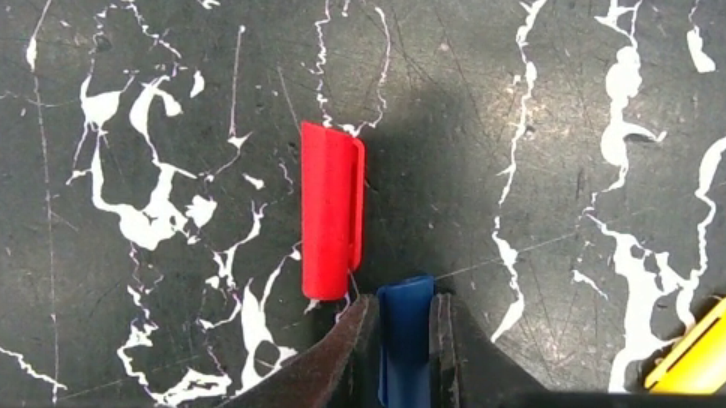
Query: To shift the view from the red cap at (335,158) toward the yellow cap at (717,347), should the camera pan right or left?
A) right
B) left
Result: A)
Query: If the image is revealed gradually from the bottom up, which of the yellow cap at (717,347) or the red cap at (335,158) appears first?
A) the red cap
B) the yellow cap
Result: B)
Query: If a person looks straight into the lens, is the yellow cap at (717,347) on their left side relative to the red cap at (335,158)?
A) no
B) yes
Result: B)
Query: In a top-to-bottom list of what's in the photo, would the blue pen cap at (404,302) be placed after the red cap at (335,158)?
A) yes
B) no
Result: A)
